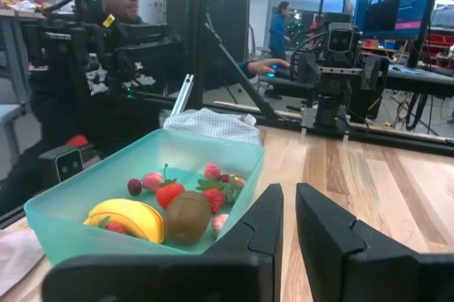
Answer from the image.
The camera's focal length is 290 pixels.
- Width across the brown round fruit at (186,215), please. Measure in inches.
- 2.0 inches
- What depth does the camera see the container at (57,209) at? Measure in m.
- 0.296 metres
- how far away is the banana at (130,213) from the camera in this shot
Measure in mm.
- 324 millimetres
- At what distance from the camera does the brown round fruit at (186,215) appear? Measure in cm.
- 31.8 centimetres
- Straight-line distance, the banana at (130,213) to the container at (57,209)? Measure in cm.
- 7.0 centimetres
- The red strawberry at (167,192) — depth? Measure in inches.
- 14.7 inches
